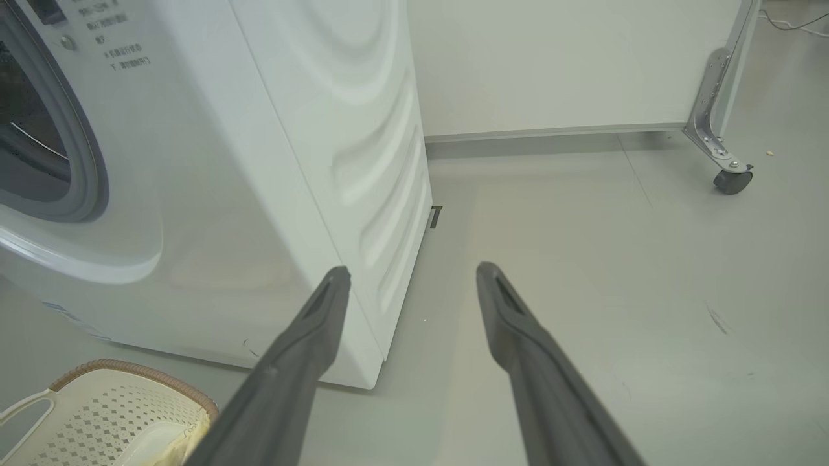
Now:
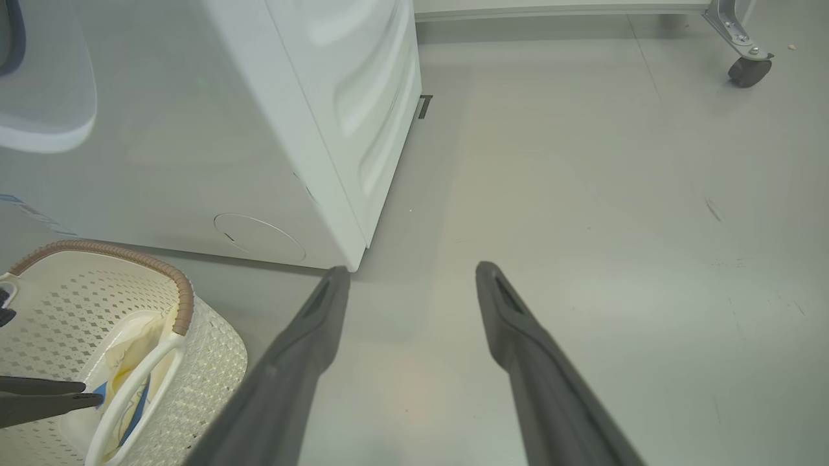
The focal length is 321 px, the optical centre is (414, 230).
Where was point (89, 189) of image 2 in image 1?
[135, 309]
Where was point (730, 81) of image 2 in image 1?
[717, 189]
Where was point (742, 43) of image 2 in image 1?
[722, 156]
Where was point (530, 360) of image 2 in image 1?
on the gripper
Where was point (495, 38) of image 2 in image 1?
[496, 153]
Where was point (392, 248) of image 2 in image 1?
[407, 361]
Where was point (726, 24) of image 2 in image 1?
[705, 139]
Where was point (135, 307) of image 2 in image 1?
[157, 418]
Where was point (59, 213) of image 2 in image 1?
[99, 322]
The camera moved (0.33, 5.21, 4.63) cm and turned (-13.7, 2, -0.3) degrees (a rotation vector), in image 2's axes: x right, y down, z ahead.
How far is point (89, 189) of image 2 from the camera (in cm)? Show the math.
In image 1: (135, 309)
Lens distortion: too large to triangulate
Estimated depth ≈ 36.5 cm
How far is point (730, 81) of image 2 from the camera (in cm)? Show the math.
In image 1: (717, 189)
Lens distortion: too large to triangulate
Estimated depth ≈ 59.2 cm
